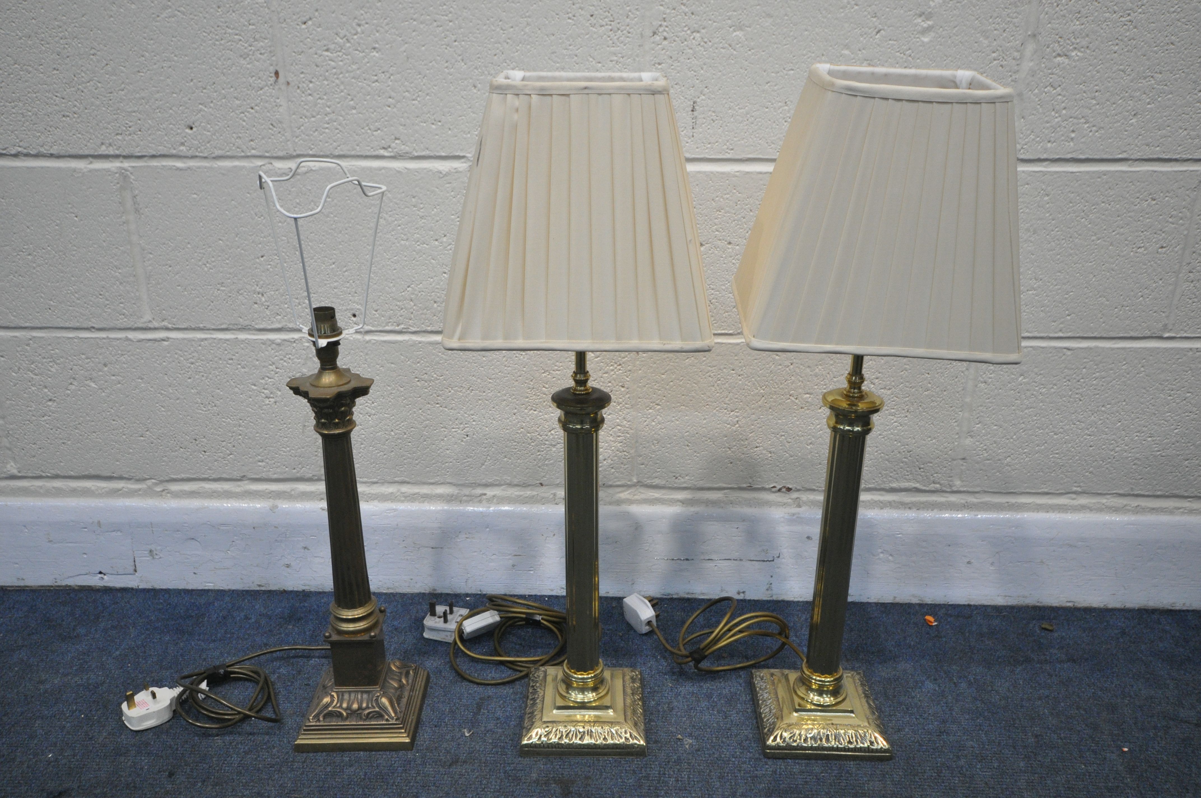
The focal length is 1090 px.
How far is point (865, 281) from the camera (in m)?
1.022
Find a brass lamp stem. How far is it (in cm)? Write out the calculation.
Location: (353, 614)
Opposite edges: (324, 308), (368, 748)
Span in the image = √((368 - 324)² + (748 - 308)²) = 442 px
Real span ≈ 53.0 cm
Distance from the camera = focal length × real span / span in the image = 1090 × 53.0 / 442 = 130.7 cm
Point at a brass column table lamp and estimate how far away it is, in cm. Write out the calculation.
Location: (883, 290)
Opposite edges: (806, 756), (912, 73)
Span in the image = √((912 - 806)² + (756 - 73)²) = 691 px
Real span ≈ 64.7 cm
Distance from the camera = focal length × real span / span in the image = 1090 × 64.7 / 691 = 102.1 cm
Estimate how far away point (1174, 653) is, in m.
1.466
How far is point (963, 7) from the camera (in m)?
1.305
